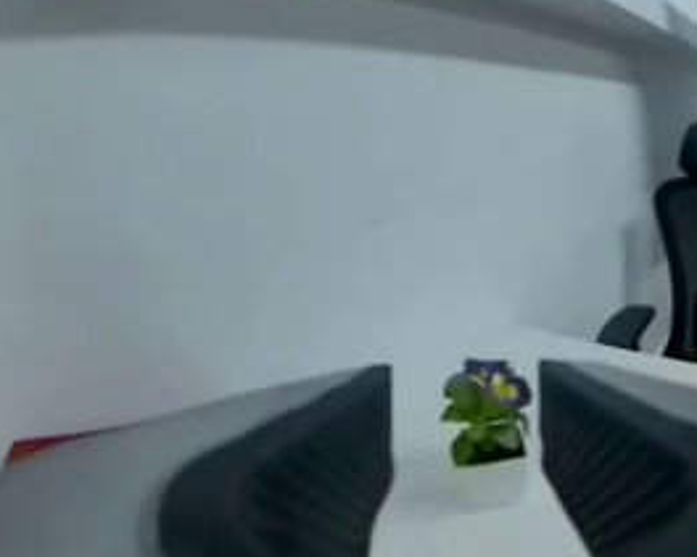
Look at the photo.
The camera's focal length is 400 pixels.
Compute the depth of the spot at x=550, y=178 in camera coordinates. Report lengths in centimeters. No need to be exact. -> Its depth is about 78 cm.
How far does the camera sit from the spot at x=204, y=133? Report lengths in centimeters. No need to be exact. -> 48 cm, roughly.
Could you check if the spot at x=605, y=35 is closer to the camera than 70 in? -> yes
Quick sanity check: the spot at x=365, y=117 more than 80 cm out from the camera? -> no
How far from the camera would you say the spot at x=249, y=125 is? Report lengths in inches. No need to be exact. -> The spot at x=249, y=125 sits about 20 in away.
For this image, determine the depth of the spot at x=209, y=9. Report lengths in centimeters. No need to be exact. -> It's about 44 cm away.
